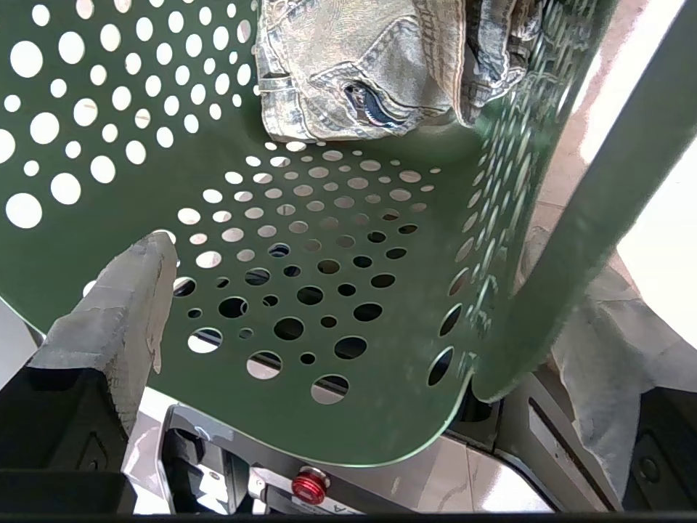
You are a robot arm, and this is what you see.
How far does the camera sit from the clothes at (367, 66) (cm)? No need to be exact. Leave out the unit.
31
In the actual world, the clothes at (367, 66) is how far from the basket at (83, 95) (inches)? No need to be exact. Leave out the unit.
7
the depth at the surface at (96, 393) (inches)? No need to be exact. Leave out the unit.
3
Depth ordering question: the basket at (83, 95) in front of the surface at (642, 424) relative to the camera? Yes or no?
no
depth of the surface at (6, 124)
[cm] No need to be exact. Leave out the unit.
23
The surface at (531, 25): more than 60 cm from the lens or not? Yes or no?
no
